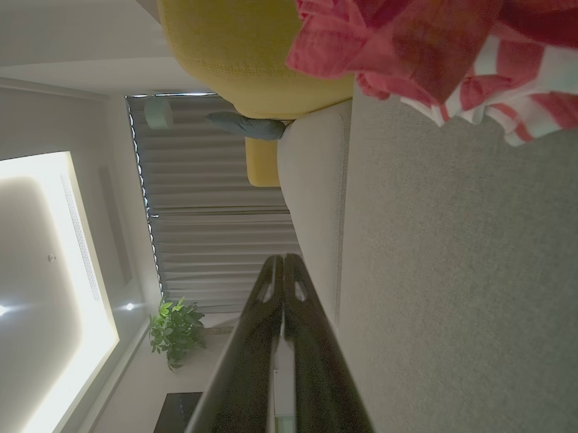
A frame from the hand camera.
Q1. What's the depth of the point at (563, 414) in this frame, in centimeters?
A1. Approx. 11.6 cm

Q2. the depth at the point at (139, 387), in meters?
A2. Approx. 3.096 m

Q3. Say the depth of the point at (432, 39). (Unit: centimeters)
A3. Approx. 9.6 cm

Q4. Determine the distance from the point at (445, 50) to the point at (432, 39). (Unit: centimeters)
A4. Approx. 0.5 cm

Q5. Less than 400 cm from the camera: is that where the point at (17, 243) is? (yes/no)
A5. Yes

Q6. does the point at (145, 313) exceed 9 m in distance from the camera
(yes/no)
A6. No

